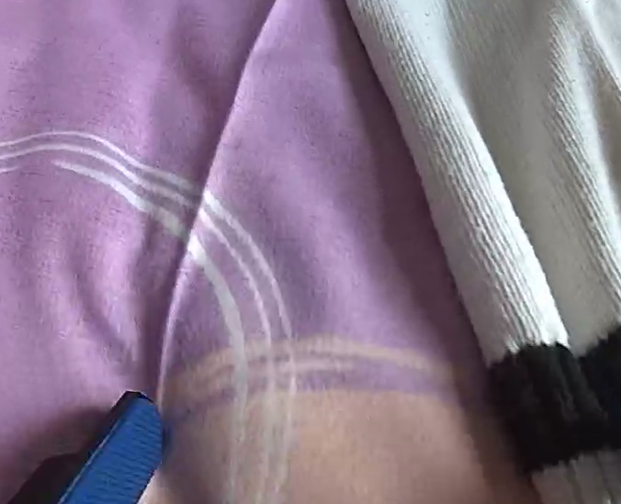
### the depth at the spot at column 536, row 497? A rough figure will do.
10 centimeters

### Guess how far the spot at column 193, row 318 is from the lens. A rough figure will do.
13 centimeters

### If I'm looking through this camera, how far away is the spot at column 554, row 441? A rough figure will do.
10 centimeters

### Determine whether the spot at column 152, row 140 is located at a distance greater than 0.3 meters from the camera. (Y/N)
N

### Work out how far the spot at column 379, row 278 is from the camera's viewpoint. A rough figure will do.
13 centimeters

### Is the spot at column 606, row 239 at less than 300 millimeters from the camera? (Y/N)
Y

